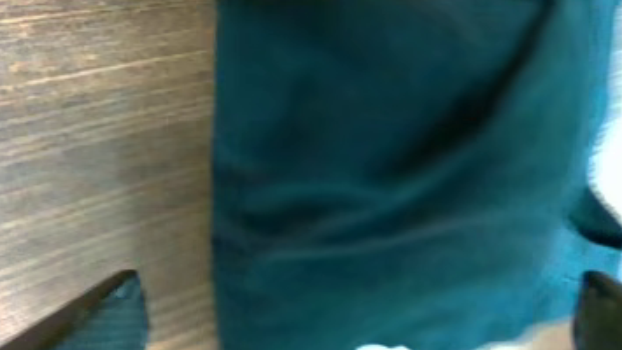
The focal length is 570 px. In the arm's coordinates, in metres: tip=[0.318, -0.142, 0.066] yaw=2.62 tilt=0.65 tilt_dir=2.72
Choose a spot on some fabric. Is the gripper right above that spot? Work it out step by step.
Fabric: pixel (412, 224)
Where the gripper would land: (183, 128)
Error right in the image ≈ 0.056 m
Error up in the image ≈ -0.035 m
Image right, in the arm's axes = (cos(yaw), sin(yaw)) = (cos(2.62), sin(2.62)) = (-0.867, 0.498)
Image up, in the arm's axes = (-sin(yaw), cos(yaw)) = (-0.498, -0.867)
Move = error right × image right + error up × image up = 0.056 × (-0.867, 0.498) + (-0.035) × (-0.498, -0.867) = (-0.031, 0.058) m
New position = tip + move = (0.318, -0.142) + (-0.031, 0.058) = (0.287, -0.084) m
Distance to move = √((-0.031)² + 0.058²) = 0.066 m
Lined up (within 0.02 m)? 0.066 ≥ 0.02, so no
